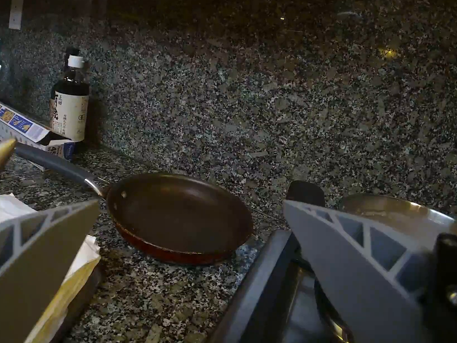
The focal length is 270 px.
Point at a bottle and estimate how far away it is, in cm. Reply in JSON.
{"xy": [69, 94], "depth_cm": 53.2}
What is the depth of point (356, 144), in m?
0.403
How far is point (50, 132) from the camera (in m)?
0.464
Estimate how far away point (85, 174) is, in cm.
39.1
